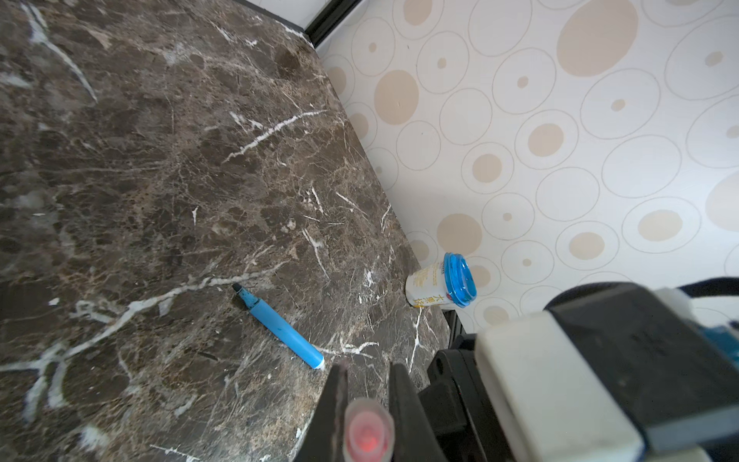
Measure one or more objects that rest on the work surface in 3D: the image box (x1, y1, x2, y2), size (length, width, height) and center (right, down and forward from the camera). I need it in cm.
- blue marker: [232, 283, 324, 369]; [11.7, 1.1, 1.5]; [-8.9, 9.2, 25.4] cm

